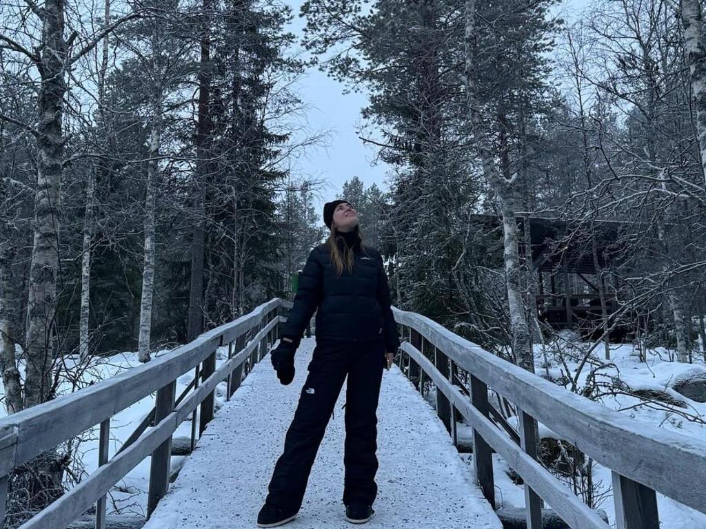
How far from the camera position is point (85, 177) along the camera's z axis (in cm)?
1460

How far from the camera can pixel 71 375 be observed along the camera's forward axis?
16.9ft

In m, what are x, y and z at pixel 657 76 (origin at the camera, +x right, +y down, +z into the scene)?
(4.87, -3.01, 8.88)

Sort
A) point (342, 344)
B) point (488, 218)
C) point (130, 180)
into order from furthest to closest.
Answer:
point (488, 218) → point (130, 180) → point (342, 344)

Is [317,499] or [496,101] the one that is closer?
[317,499]

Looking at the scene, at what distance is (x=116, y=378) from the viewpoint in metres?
3.01

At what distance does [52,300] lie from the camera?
543cm

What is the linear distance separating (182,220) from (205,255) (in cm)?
334

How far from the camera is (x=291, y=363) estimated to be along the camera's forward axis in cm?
358

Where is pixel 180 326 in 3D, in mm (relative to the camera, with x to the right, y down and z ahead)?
(-6578, 2376, 21141)

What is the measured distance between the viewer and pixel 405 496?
3.92 m

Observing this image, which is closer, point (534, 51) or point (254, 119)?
point (534, 51)

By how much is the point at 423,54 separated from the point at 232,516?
41.1 ft

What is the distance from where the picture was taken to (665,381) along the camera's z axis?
13.3 metres

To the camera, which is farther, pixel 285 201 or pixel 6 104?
pixel 285 201

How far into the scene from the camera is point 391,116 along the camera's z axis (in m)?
17.4

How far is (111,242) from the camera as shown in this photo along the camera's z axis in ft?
25.4

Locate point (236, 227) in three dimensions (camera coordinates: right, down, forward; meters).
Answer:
(-3.53, -1.12, 16.78)

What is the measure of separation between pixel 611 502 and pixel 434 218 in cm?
637

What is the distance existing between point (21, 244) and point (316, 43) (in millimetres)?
9491

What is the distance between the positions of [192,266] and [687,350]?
1553 cm

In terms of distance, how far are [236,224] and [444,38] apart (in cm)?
837

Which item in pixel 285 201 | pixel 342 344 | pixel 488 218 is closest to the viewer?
pixel 342 344
